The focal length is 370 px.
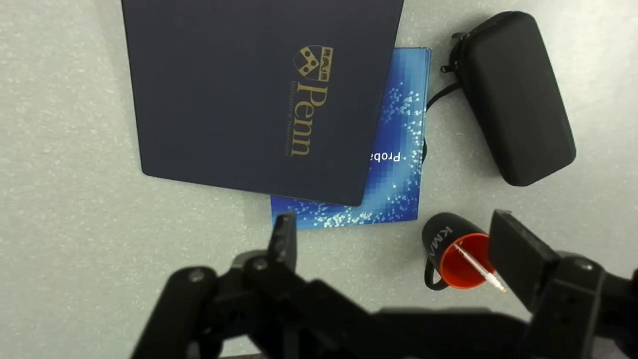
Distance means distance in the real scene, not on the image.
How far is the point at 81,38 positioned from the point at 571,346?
1.720ft

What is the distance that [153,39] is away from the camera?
401 mm

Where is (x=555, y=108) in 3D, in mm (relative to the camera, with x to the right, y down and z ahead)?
(304, -94, 474)

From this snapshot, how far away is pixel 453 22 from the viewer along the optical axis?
47.4 cm

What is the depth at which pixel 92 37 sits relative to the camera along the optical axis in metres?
0.429

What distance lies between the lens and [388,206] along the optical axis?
1.692 feet

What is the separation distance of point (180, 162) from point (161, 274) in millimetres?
193

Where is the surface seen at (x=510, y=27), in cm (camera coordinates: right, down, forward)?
(22.6, -18.2, 43.5)

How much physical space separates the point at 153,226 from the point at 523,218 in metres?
0.574

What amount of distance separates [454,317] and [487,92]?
0.431 meters

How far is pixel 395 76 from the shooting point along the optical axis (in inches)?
17.92

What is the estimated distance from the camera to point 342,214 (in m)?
0.511

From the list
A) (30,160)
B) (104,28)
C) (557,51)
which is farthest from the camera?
(557,51)

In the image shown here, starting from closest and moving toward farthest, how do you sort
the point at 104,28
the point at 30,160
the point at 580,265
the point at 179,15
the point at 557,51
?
the point at 580,265 < the point at 179,15 < the point at 104,28 < the point at 30,160 < the point at 557,51

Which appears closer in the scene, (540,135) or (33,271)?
(540,135)

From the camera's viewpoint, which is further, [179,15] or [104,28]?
[104,28]

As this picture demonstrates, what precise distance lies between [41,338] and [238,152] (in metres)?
0.443

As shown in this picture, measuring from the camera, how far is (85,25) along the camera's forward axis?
42.5 centimetres

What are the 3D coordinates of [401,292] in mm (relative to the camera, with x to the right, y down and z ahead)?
(136, 189, 616)

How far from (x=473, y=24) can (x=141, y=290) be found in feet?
1.987

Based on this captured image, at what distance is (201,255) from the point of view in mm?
548

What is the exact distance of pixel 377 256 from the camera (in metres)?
0.585

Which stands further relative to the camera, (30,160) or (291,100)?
(30,160)
